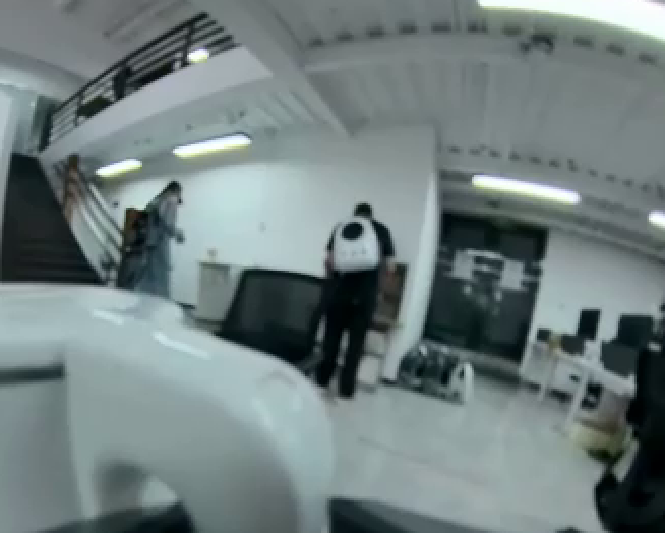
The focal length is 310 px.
Q: Report the depth value at point 328,401. Give it in m. Tell me briefly.
A: Around 2.39m.
Q: Need the farther of point 281,80 and point 456,395 from the camera. Answer in a sentence.
A: Point 456,395, it's more distant.
Q: Give the 3D distance separating point 426,110 and point 281,80. Give it in m. Answer in a sentence.
A: The distance is about 1.51m.
Q: Next, the distance between point 413,153 and point 273,173. Give it in m. Tell me briefly.
A: About 1.67m apart.
